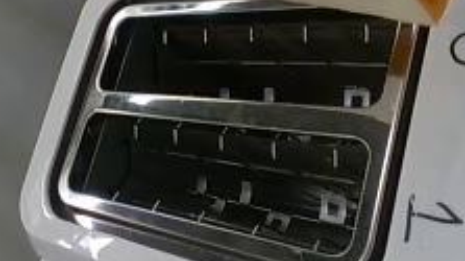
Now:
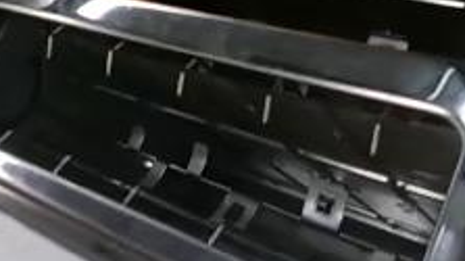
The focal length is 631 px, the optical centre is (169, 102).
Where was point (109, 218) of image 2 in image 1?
[190, 230]
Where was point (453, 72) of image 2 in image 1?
[361, 115]
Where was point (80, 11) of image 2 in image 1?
[150, 107]
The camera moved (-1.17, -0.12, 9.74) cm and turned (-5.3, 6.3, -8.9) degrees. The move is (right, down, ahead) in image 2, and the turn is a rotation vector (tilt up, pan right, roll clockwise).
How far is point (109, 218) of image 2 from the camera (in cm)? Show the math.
Same point in image 1: (190, 230)
Lens distortion: small
With the camera's turn undone = (190, 230) rotated by (5.3, -6.3, 8.9) degrees = (106, 167)
Disparity in y = 167 - 218 = -51 px
Pixels from centre = 167 - 102 = 65 px
Depth = (focal length * move down - pixels from centre * move ahead) / disparity = (631 * (-0.12) - 65 * 9.74) / (-51) = (-75.72 - 633.1) / (-51) = -708.82 / (-51) = 13.9 cm
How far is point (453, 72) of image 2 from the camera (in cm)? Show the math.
Same point in image 1: (361, 115)
Lens distortion: small
With the camera's turn undone = (361, 115) rotated by (5.3, -6.3, 8.9) degrees = (288, 81)
Disparity in x = 288 - 453 = -165 px
Pixels from centre = 288 - 169 = 119 px
Depth = (focal length * move right - pixels from centre * move ahead) / disparity = (631 * (-1.17) - 119 * 9.74) / (-165) = (-738.27 - 1159.06) / (-165) = -1897.33 / (-165) = 11.5 cm
